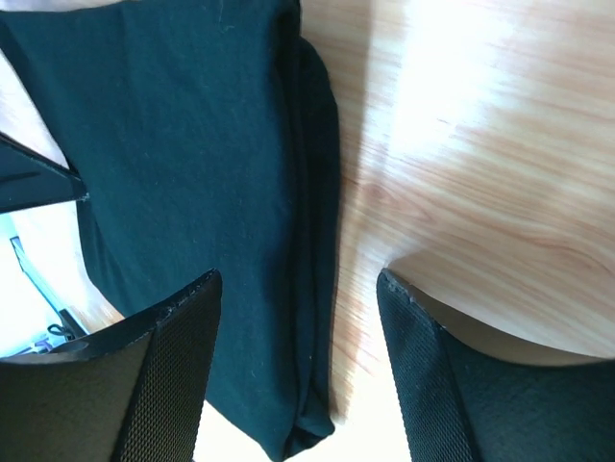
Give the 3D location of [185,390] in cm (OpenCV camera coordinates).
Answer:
(-3.4, 4.6, 10.6)

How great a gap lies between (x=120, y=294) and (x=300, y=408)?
202mm

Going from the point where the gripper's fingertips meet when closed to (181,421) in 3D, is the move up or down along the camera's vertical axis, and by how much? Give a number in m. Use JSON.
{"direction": "down", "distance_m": 0.032}

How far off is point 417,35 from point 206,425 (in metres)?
0.39

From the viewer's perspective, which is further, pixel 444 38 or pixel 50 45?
pixel 50 45

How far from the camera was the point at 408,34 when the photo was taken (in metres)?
0.11

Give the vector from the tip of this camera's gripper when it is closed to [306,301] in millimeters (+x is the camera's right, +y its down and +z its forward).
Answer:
(2, 11, 13)

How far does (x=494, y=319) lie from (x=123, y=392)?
11.3cm

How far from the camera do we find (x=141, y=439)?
0.255ft

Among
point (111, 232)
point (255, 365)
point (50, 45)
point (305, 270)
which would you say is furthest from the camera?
point (111, 232)

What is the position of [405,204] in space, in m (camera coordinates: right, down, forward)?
(0.036, -0.009, 0.130)

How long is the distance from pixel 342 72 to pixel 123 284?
25.6 centimetres

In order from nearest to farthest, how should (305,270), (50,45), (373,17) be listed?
1. (373,17)
2. (305,270)
3. (50,45)

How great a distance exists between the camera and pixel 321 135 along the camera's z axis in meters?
0.13

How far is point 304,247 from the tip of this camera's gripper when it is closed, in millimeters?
13

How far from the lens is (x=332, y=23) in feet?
0.40

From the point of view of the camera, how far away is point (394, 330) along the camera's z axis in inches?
5.06

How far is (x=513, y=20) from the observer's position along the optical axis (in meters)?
0.09

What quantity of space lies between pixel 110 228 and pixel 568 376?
29.0 cm

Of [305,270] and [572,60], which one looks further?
[305,270]

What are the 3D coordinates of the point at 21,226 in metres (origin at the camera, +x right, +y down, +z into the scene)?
(-0.470, -0.004, 0.613)

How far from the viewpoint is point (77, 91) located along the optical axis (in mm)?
225

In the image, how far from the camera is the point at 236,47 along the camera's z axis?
128mm

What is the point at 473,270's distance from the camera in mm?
123

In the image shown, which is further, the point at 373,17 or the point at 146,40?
the point at 146,40

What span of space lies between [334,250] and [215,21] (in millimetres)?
98

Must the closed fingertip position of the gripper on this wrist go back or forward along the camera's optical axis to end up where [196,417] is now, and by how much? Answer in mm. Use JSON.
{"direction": "back", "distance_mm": 33}
